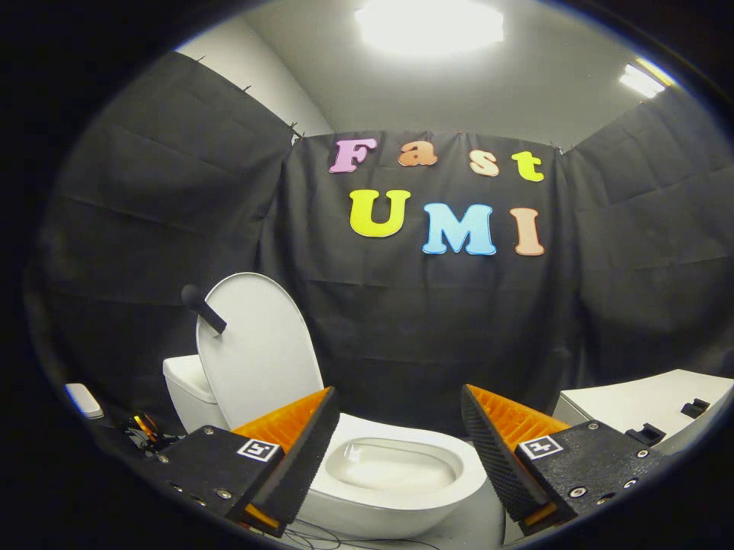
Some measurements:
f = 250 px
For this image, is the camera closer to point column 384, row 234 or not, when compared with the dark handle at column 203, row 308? No.
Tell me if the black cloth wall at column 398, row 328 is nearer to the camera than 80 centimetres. No.
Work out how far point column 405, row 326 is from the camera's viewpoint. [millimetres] ~1109 millimetres.
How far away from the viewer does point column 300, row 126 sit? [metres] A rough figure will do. ~1.66 metres.
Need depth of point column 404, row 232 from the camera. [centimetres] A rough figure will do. ~116 centimetres.
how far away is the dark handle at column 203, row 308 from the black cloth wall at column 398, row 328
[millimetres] ~894 millimetres.
